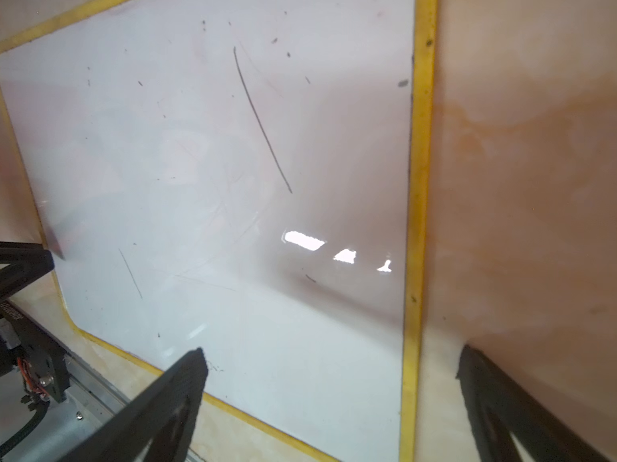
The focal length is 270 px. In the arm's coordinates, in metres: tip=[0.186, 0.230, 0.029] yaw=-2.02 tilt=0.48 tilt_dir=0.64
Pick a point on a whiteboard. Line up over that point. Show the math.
Whiteboard: pixel (209, 113)
Going straight down, the gripper lands at: (352, 329)
Offset right in the image ≈ -0.068 m
Offset up in the image ≈ 0.085 m
Image right, in the arm's axes = (cos(yaw), sin(yaw)) = (cos(-2.02), sin(-2.02)) = (-0.434, -0.901)
Image up, in the arm's axes = (-sin(yaw), cos(yaw)) = (0.901, -0.434)
Move = offset right · image right + offset up · image up = -0.068 · (-0.434, -0.901) + 0.085 · (0.901, -0.434) = (0.106, 0.024) m
Goal = tip + move = (0.186, 0.230) + (0.106, 0.024) = (0.292, 0.254) m
Distance to move = √(0.106² + 0.024²) = 0.109 m
Already lined up (within 0.02 m)? 0.109 ≥ 0.02, so no
